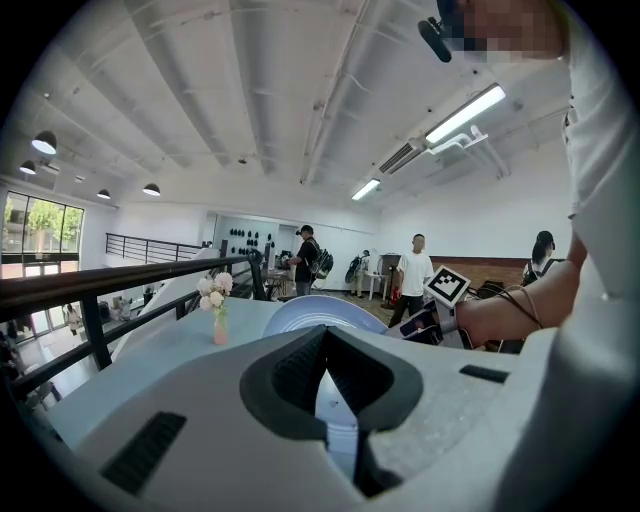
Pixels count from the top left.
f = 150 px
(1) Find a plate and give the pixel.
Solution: (320, 311)
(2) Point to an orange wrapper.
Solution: No orange wrapper in view.
